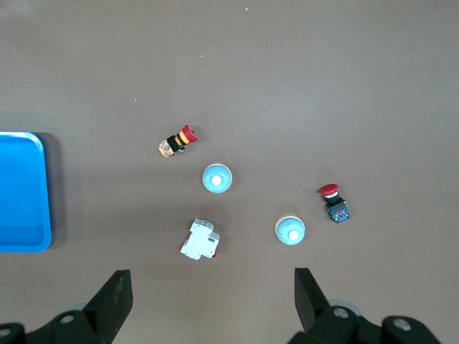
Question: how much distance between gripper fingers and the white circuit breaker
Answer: 43.3 centimeters.

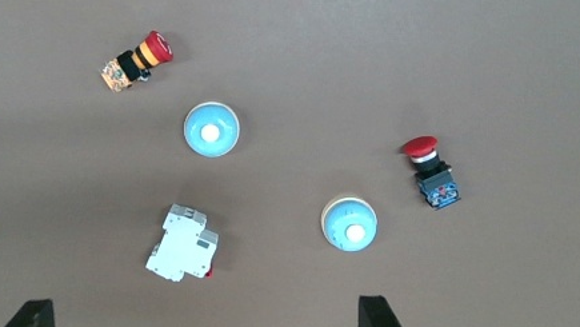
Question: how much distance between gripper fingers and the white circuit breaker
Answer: 43.5 centimeters.

